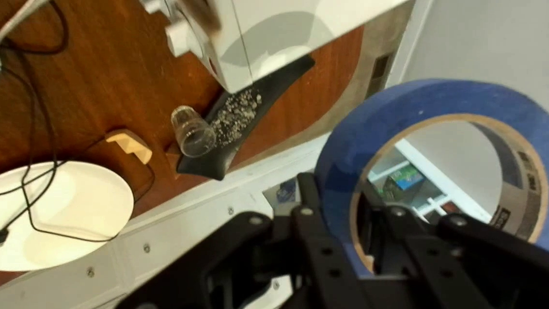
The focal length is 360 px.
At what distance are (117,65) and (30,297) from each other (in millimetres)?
1537

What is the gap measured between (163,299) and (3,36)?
0.37m

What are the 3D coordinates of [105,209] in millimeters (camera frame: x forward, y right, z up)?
(544, -263, -85)

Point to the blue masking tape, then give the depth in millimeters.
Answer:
(365,134), 147 millimeters

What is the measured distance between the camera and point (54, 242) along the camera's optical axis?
541 millimetres

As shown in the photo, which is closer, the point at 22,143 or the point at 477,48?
the point at 22,143

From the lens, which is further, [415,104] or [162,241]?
[162,241]

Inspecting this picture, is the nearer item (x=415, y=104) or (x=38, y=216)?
(x=415, y=104)

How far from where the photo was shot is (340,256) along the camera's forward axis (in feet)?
0.31

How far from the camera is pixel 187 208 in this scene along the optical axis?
1.87 metres

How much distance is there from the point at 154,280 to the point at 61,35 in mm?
370

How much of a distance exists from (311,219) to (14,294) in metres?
1.85

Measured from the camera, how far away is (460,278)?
8.7 cm

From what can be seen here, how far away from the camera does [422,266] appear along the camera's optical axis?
0.301ft

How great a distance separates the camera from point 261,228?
0.378 feet

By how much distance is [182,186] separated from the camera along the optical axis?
0.64m

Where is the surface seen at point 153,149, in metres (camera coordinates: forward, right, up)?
(0.537, -0.185, 0.008)

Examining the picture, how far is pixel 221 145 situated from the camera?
1.964 feet
